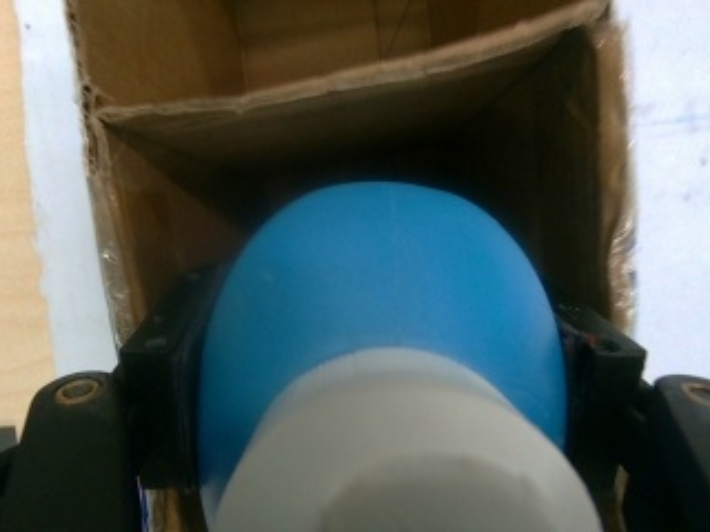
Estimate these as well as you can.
Input: Quick check: how far is the spot at pixel <234, 424> from the smooth blue-and-white rounded plastic bottle at <384, 333> (centimeters)? Answer in JSON.
Output: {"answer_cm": 2.6}
Input: Now determine: the spot at pixel <542, 196> or the spot at pixel <76, 324>, which is farther from the camera? Answer in JSON.
Output: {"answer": "spot at pixel <76, 324>"}
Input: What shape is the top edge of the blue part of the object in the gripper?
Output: It is rounded, curving like a dome.
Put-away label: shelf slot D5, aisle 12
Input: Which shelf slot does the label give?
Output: The label gives shelf slot D5.
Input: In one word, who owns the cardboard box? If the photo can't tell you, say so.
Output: Unknown
Input: Check if the spot at pixel <5, 313> is closer to camera than the smooth blue-and-white rounded plastic bottle at <384, 333>. Answer in JSON.
Output: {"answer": false}
Input: depth check: the spot at pixel <174, 191> vs the spot at pixel <234, 424>, which is farther
Answer in JSON.
Output: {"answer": "spot at pixel <174, 191>"}
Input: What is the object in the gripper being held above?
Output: It is being held over an open cardboard box compartment.
